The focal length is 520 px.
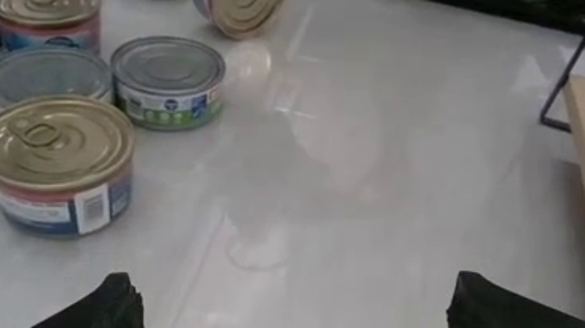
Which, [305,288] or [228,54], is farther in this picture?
[228,54]

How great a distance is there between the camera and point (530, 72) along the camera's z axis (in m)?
0.56

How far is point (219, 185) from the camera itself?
0.35 m

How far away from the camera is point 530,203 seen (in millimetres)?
391

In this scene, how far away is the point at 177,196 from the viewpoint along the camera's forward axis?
13.05 inches

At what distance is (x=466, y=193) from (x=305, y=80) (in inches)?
6.85

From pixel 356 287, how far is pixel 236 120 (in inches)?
6.79

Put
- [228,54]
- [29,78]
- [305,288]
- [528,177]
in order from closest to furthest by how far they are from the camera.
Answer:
[305,288] < [29,78] < [528,177] < [228,54]

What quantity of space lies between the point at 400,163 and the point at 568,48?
348mm

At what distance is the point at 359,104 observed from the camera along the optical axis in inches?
18.03

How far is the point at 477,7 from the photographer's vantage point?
26.31 inches

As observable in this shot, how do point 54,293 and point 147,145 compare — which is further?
point 147,145

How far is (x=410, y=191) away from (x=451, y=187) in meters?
0.03

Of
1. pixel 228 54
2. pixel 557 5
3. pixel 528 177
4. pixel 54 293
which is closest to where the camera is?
pixel 54 293

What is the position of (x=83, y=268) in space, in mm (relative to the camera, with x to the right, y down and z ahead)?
(-116, 58, 274)

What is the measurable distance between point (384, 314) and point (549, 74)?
15.41 inches

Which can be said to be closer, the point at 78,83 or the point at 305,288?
the point at 305,288

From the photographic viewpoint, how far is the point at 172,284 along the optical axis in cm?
27.8

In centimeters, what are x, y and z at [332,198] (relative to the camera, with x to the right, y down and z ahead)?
(2.6, 2.4, 35.7)

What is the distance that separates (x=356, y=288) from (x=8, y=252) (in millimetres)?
199

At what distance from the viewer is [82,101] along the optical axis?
318 millimetres

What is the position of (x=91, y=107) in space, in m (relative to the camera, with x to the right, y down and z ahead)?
(-0.125, -0.035, 0.314)

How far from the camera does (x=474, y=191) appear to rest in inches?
15.35
